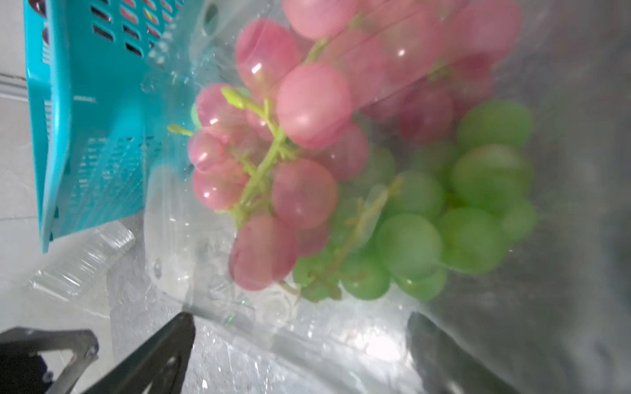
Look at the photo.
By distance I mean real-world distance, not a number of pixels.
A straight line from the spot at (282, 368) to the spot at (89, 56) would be 214 millimeters long.
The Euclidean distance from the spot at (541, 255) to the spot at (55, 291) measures 813 millimeters.
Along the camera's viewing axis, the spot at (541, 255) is 81 millimeters out.
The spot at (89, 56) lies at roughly 109 millimeters from the camera.
